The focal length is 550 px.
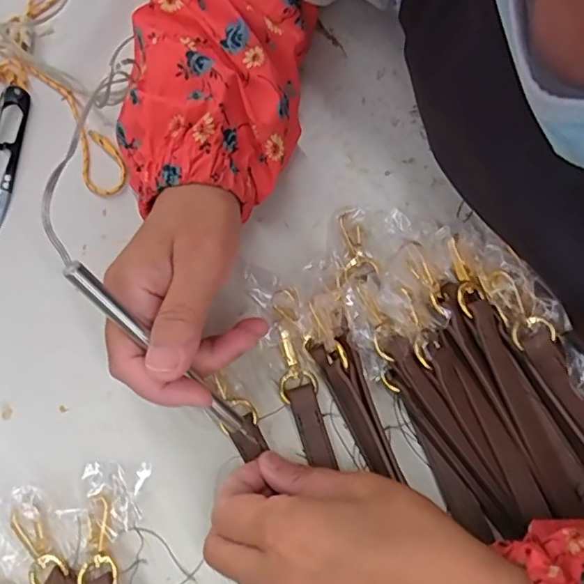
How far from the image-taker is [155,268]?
259 millimetres

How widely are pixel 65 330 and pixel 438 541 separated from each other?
0.24 m

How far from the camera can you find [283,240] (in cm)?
35.0

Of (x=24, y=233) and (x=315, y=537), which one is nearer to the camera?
(x=315, y=537)

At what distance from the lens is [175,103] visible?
292 mm

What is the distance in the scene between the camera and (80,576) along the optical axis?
0.950 feet

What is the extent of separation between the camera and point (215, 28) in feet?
1.01

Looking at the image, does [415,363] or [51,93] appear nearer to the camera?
[415,363]

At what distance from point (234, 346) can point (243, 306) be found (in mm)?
60

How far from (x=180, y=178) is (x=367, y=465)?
190 mm

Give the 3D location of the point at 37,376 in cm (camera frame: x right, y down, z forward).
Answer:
(-15.3, 5.1, 33.2)

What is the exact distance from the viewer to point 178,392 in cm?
25.8

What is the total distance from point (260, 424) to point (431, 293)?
12.3 centimetres

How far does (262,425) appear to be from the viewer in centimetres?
31.9

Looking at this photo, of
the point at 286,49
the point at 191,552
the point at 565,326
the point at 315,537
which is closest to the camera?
the point at 315,537

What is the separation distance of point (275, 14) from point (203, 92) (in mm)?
78

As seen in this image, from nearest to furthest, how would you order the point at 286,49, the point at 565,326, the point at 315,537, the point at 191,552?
the point at 315,537
the point at 565,326
the point at 191,552
the point at 286,49

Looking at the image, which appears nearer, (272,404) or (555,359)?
(555,359)

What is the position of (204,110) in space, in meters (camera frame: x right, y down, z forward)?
(-0.046, -0.096, 0.291)

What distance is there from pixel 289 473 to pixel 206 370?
2.75 inches

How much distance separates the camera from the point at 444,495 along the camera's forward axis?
0.31 metres

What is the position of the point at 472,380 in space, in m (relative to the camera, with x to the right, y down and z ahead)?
(0.101, 0.049, 0.306)

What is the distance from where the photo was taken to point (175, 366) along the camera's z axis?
0.25 metres
